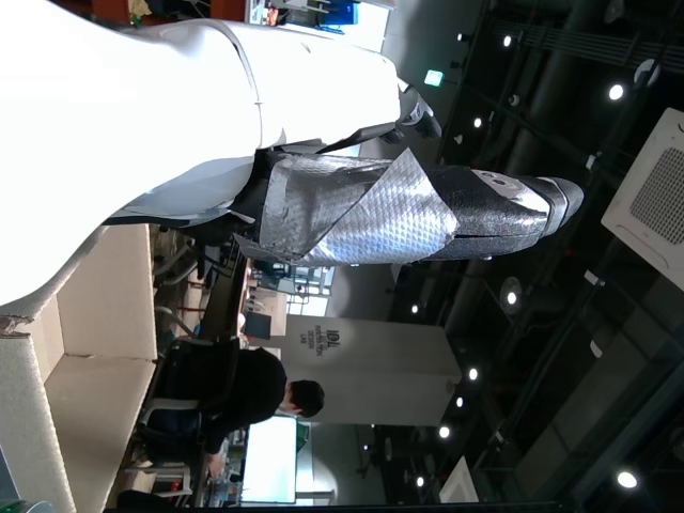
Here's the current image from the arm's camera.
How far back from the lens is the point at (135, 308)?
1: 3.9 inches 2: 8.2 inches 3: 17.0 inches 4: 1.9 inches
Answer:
3
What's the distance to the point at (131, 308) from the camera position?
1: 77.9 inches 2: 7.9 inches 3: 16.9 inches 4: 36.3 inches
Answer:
3
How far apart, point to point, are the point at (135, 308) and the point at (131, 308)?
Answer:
0.1 inches
